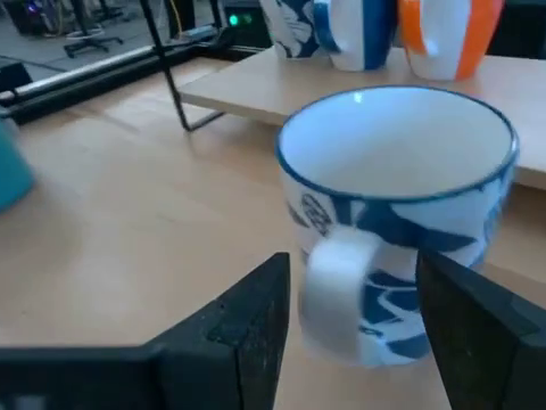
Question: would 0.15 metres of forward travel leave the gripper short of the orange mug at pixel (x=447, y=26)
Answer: yes

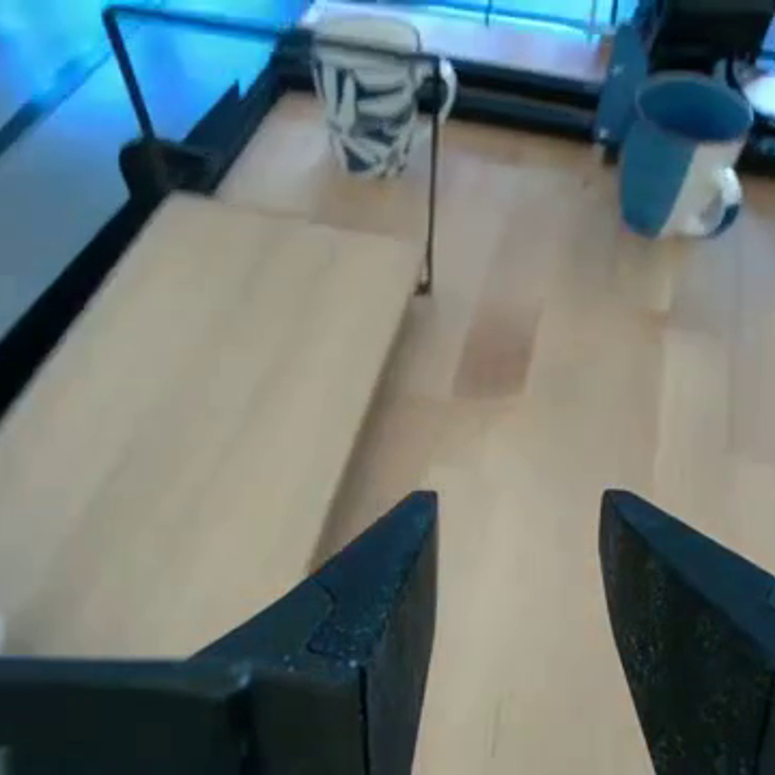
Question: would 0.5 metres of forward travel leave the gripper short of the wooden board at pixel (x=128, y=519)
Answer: no

